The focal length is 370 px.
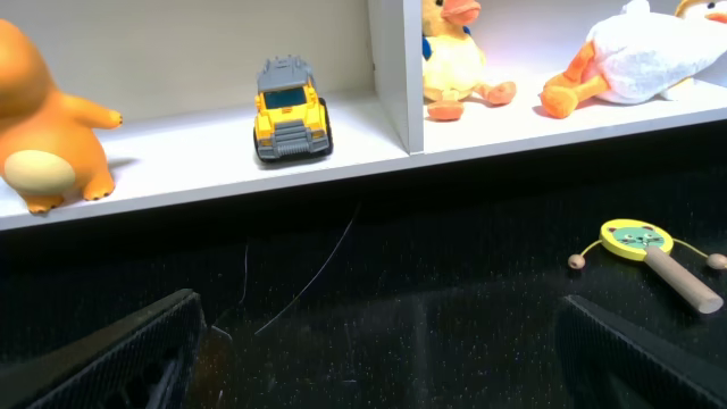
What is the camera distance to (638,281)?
288 mm

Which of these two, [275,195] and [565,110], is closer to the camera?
[565,110]

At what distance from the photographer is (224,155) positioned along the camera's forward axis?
13.26 inches

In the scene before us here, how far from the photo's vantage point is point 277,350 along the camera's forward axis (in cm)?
27.0

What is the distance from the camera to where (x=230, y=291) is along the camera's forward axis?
326 mm

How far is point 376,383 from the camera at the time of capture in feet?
0.792

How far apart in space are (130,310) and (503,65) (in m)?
0.469

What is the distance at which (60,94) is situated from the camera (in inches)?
10.68

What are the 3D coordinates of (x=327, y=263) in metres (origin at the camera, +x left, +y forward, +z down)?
(0.026, 0.344, 0.054)

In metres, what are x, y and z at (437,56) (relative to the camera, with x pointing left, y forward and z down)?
(-0.079, 0.350, -0.142)

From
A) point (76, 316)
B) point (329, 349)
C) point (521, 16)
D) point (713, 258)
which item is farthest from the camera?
point (521, 16)

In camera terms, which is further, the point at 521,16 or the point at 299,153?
the point at 521,16

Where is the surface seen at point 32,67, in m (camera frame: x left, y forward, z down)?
(0.218, 0.247, -0.093)

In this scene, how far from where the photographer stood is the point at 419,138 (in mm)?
295

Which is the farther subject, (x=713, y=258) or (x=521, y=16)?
(x=521, y=16)

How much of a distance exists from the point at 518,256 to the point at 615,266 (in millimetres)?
75

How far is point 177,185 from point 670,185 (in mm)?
488

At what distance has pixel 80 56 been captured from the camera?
40.7cm

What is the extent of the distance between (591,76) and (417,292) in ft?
0.818

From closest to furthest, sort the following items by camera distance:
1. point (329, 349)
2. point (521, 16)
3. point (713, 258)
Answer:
1. point (329, 349)
2. point (713, 258)
3. point (521, 16)

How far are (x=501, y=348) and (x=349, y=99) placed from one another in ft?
0.991

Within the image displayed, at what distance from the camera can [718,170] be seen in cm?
40.3

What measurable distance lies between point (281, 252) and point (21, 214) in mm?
209
